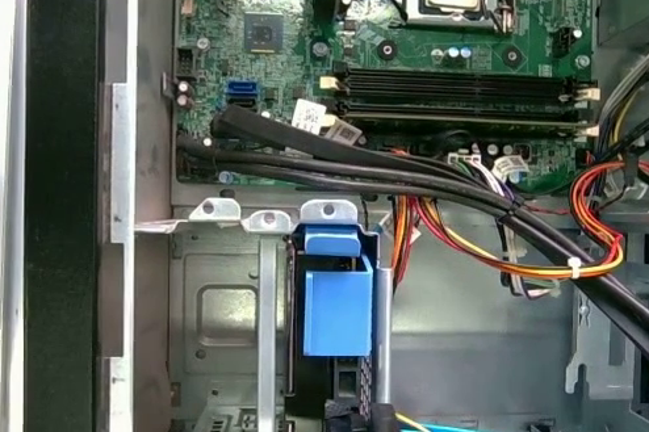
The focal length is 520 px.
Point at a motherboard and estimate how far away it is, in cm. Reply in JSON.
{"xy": [421, 26], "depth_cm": 30.3}
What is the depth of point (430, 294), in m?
0.323
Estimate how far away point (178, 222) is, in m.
0.158
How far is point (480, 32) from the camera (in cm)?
30.7
